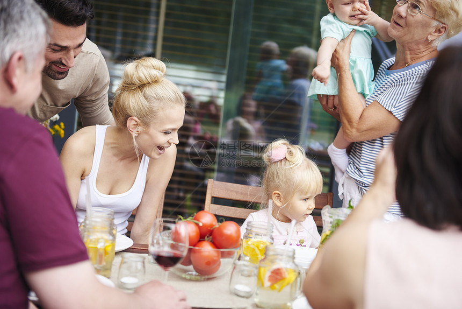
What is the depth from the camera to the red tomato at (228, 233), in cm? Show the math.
Edges: (211, 234), (240, 234)
Real size across the line of sight ≈ 9.5 cm
Apparent size = 240 - 211 = 29 px
Focal length ≈ 420 px
Depth = focal length * real size / apparent size = 420 * 9.5 / 29 = 137.6 cm
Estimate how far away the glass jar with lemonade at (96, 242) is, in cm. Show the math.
Edges: (98, 216), (106, 277)
Real size across the line of sight ≈ 19.9 cm
Apparent size = sqrt((106 - 98)^2 + (277 - 216)^2) = 62 px
Depth = focal length * real size / apparent size = 420 * 19.9 / 62 = 134.8 cm
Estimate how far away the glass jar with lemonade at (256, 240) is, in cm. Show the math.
Edges: (256, 221), (256, 264)
Real size across the line of sight ≈ 16.3 cm
Apparent size = 264 - 221 = 43 px
Depth = focal length * real size / apparent size = 420 * 16.3 / 43 = 159.2 cm
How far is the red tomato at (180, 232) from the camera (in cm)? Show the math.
Edges: (180, 221), (180, 243)
Real size across the line of sight ≈ 6.8 cm
Apparent size = 243 - 221 = 22 px
Depth = focal length * real size / apparent size = 420 * 6.8 / 22 = 129.8 cm
